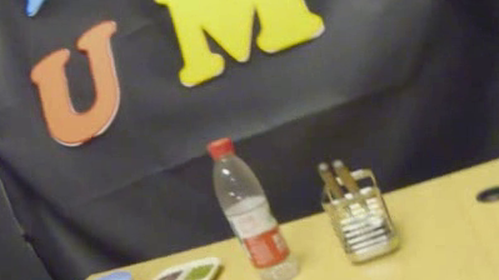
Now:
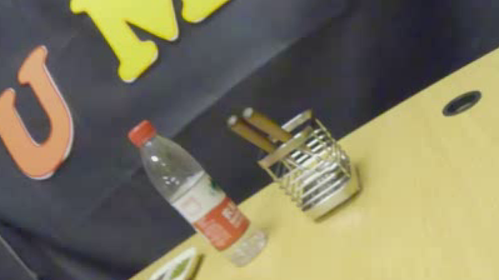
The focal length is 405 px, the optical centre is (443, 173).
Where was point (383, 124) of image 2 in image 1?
[418, 194]
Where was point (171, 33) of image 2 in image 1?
[242, 54]
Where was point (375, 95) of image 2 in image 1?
[411, 165]
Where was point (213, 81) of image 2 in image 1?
[267, 112]
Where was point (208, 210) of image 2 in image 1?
[261, 231]
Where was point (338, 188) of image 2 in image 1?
[381, 242]
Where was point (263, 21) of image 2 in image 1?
[329, 71]
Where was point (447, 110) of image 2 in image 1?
[479, 197]
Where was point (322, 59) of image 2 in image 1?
[371, 120]
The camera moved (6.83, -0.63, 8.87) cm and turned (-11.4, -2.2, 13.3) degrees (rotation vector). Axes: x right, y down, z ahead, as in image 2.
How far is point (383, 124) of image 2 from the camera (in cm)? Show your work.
Same point in image 1: (418, 194)
Lens distortion: too large to triangulate
Depth: about 63.5 cm
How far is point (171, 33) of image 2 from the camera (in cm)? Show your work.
Same point in image 1: (242, 54)
Lens distortion: too large to triangulate
Depth: about 63.3 cm
